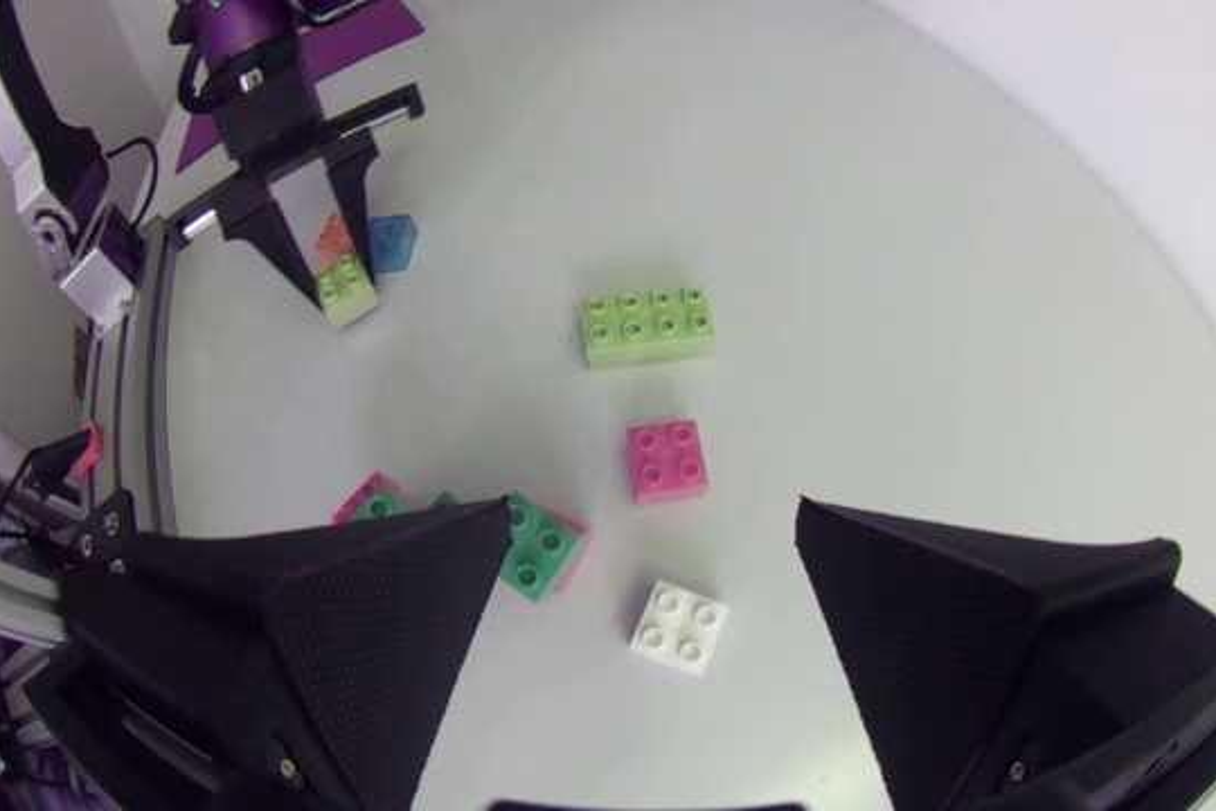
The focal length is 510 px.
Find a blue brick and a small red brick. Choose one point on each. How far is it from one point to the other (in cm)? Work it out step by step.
Blue brick: at (388, 239), depth ≈ 26.9 cm
Small red brick: at (674, 458), depth ≈ 21.8 cm
Gap across the image ≈ 20.6 cm
Depth gap = 26.9 - 21.8 = 5.1 cm
Straight-line distance = √(gap across the image² + depth gap²) = √(20.6² + 5.1²) = 21.2 cm
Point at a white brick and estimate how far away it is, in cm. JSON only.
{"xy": [681, 625], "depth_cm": 18.7}
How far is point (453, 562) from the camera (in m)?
0.085
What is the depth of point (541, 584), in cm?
17.3
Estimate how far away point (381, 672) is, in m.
0.058
